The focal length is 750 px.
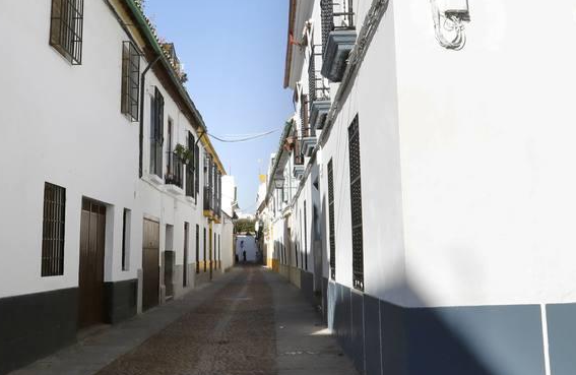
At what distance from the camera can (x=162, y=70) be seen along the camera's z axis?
17595 millimetres

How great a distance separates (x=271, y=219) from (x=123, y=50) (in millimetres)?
34767

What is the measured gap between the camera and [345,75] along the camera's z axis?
28.9 ft

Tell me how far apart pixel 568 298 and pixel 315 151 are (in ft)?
31.4

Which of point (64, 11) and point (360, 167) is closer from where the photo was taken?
point (360, 167)

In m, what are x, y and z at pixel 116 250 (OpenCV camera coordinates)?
(-3.16, 1.14, 13.64)

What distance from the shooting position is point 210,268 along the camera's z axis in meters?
32.6

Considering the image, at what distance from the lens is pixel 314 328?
43.0 feet

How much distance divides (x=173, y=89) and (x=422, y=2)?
14.8 meters

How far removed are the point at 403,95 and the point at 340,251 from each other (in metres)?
4.77

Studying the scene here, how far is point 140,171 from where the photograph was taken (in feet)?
51.9

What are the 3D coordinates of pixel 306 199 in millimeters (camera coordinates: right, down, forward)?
(425, 285, 19041)

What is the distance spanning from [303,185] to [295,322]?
6685 mm

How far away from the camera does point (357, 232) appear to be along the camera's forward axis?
8305mm

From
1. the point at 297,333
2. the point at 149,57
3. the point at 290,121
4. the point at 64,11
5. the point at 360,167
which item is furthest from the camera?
the point at 290,121

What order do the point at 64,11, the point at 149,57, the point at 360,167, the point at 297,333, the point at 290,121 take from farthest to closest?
the point at 290,121
the point at 149,57
the point at 297,333
the point at 64,11
the point at 360,167

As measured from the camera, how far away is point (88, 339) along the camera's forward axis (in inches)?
451

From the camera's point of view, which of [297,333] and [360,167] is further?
[297,333]

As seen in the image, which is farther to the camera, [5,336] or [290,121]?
[290,121]

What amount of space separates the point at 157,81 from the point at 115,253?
574cm

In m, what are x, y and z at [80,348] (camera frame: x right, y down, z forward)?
(-2.96, 2.27, 10.64)

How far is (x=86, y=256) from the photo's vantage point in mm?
12193

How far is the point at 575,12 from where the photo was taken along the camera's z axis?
5.83 m
